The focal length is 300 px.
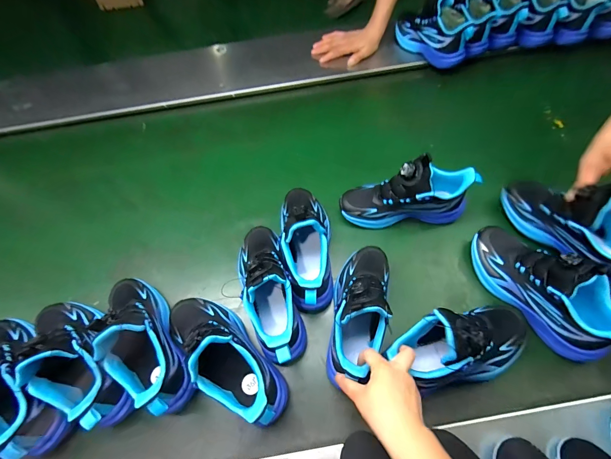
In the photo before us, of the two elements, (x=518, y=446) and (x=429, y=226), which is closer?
(x=518, y=446)

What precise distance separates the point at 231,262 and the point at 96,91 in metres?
0.741

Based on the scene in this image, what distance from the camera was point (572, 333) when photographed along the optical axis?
431 millimetres

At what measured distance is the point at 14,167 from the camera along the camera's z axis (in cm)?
87.0

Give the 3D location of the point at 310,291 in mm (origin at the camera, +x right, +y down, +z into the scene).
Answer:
(8, 90, 444)

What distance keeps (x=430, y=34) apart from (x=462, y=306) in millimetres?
702

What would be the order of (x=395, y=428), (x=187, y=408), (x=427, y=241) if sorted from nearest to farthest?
(x=395, y=428)
(x=187, y=408)
(x=427, y=241)

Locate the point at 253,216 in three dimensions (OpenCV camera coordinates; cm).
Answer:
(-10.9, -2.7, 64.0)

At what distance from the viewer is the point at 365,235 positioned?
616mm

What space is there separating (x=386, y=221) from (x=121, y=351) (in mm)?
483

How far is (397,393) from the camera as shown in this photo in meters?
0.332

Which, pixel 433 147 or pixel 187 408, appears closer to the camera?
pixel 187 408

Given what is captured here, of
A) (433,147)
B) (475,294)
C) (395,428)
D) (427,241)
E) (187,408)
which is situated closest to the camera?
(395,428)

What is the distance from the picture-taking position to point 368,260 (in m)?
0.517

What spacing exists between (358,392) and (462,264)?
329 mm

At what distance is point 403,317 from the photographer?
538 mm

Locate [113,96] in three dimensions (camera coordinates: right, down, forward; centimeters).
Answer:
(-57.7, -39.8, 91.2)

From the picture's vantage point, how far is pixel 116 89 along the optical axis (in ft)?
2.994

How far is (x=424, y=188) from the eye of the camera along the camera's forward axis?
0.516 metres

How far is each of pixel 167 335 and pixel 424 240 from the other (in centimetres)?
48.4

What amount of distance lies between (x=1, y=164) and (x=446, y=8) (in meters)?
1.283

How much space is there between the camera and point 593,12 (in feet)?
2.533

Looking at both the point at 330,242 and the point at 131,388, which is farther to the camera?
the point at 330,242
